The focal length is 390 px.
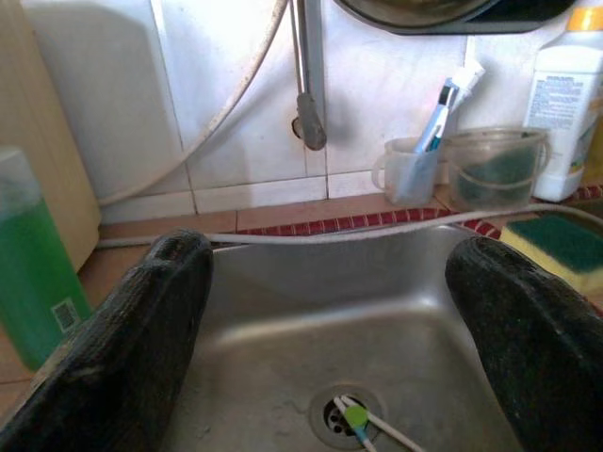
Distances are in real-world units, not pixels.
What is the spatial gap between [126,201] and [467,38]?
501 mm

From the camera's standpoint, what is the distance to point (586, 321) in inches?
2.50

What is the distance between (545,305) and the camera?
6.8 centimetres

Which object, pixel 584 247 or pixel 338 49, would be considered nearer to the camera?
pixel 584 247

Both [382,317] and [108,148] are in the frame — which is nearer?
[108,148]

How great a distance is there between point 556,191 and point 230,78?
44.9 cm

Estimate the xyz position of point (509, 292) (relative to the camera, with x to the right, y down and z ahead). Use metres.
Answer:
(0.042, 0.014, 0.076)

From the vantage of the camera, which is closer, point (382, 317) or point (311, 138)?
point (311, 138)

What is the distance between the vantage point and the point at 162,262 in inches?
3.14

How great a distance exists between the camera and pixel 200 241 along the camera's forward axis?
0.314 feet

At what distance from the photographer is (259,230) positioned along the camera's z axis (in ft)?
1.611

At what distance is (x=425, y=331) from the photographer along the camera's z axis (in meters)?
0.518

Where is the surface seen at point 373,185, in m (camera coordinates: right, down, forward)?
(0.101, -0.056, 0.556)

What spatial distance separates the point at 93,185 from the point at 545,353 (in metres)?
0.541

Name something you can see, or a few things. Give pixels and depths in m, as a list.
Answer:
- drain (335, 427): 0.419 m

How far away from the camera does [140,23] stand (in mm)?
426

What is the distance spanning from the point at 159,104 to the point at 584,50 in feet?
1.651

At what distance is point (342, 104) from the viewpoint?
50.1 cm
